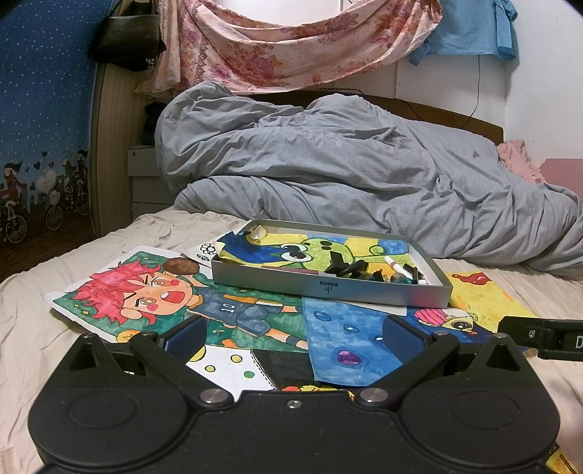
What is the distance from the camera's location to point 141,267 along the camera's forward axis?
0.401 meters

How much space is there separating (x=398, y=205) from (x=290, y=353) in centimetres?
47.4

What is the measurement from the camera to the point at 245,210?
0.725 metres

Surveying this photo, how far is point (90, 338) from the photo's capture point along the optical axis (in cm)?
7.5

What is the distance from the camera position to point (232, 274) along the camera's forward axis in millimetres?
384

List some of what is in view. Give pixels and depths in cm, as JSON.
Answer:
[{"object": "silver shallow cardboard box", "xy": [364, 291], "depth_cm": 36.5}, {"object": "pink rose-print cloth", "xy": [291, 47], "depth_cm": 100.3}, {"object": "crumpled grey quilt", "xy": [328, 164], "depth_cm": 66.7}]

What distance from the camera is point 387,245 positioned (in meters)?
0.581

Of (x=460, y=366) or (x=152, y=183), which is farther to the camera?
(x=152, y=183)

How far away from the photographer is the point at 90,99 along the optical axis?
0.752m

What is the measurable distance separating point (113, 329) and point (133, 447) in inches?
10.75

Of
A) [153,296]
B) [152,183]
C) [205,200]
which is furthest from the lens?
[152,183]

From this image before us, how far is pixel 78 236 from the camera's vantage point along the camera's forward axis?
877 mm

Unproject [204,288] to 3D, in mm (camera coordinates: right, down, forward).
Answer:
(-131, 51, 379)

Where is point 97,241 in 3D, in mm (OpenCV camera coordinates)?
(-433, -25, 488)

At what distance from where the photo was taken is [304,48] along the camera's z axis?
100.9 centimetres

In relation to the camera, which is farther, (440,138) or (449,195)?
(440,138)

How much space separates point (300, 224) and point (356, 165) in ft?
0.708

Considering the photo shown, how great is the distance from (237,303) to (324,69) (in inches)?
48.78
